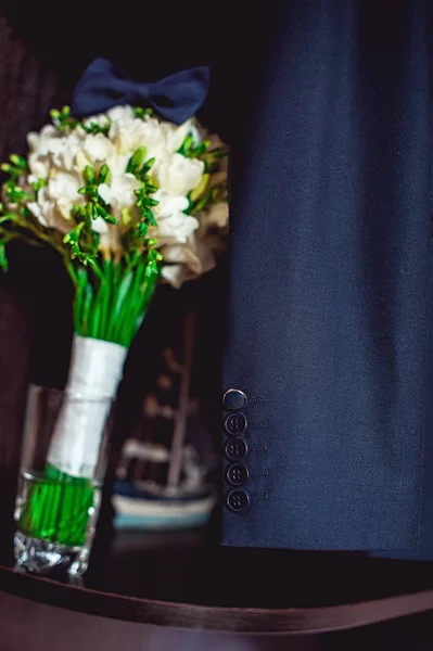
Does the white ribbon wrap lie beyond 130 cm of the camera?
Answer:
No
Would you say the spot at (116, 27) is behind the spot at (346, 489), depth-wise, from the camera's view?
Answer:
Yes
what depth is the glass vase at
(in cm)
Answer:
91.2 cm
